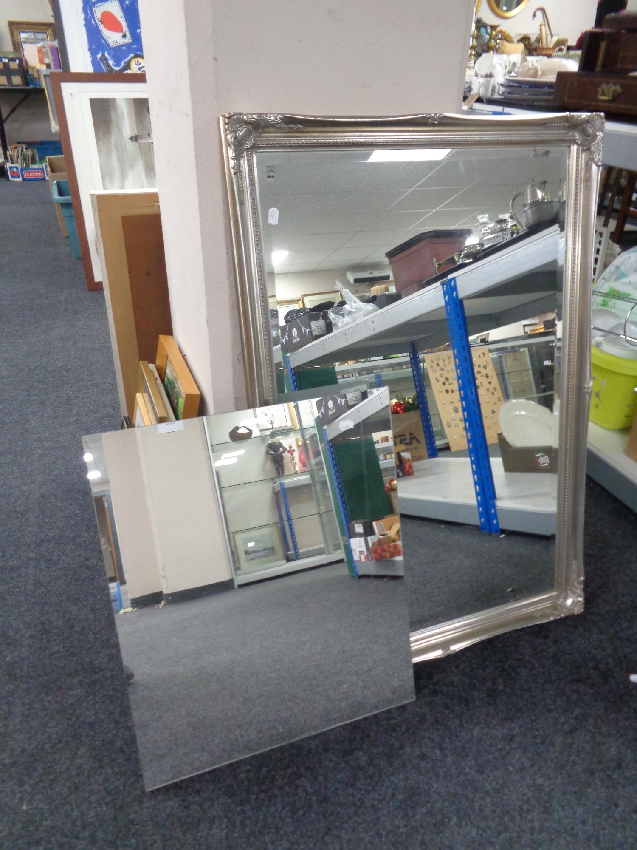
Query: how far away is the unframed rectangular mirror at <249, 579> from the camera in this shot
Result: Approx. 1.19 m.
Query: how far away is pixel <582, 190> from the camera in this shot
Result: Approx. 1.29 m.
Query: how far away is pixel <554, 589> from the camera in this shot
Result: Approx. 1.46 m.
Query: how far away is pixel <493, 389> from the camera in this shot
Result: Approx. 1.35 m.
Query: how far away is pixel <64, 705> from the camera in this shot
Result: Approx. 1.32 m.
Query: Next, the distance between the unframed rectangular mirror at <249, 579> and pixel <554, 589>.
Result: Approx. 0.66 m.
